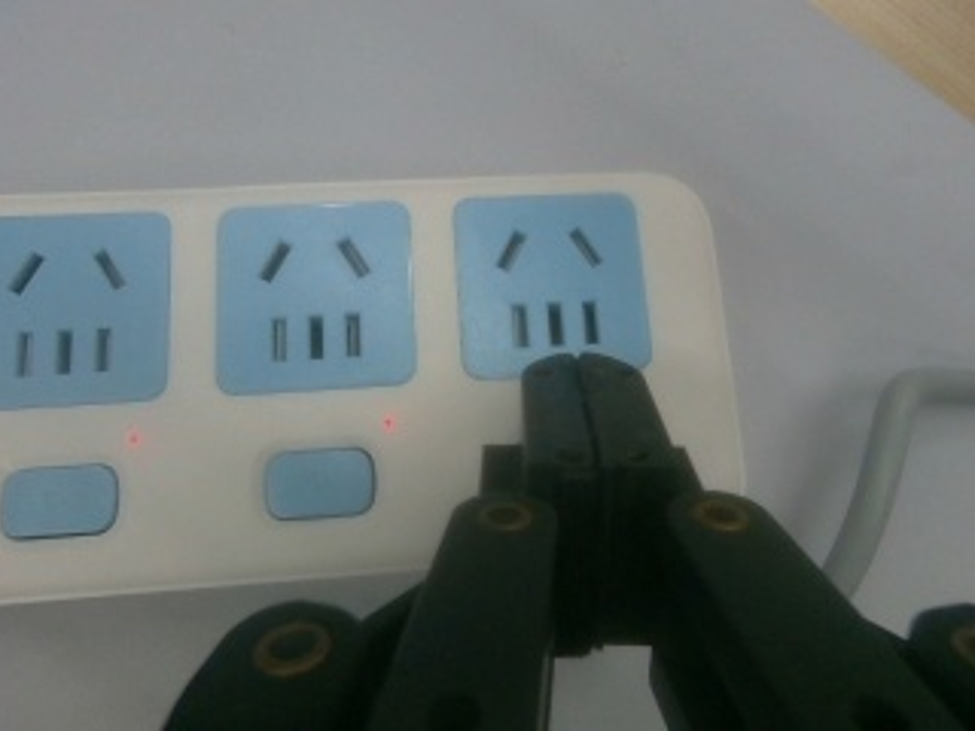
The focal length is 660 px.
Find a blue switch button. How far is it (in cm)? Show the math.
Pixel: (318, 479)
Edge pixels: (263, 484), (373, 484)
Size in pixels = 373 − 263 = 110 px
Real size ≈ 1.8 cm
Depth = focal length × real size / size in pixels = 660 × 1.8 / 110 = 10.8 cm
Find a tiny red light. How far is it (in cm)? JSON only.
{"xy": [391, 424], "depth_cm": 11.4}
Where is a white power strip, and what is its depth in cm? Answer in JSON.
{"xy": [312, 330], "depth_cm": 11.5}
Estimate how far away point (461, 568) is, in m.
0.064
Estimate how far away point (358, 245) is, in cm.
11.9
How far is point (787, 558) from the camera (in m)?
0.065
